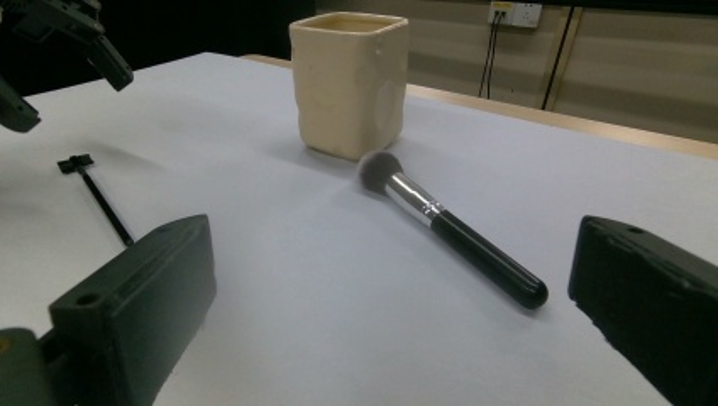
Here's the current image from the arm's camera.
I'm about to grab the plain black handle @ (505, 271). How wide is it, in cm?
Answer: Roughly 1.6cm
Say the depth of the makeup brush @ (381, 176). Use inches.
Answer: Roughly 10.9in
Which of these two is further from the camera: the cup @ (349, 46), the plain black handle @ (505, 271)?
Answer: The cup
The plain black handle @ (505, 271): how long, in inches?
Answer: Roughly 3.1in
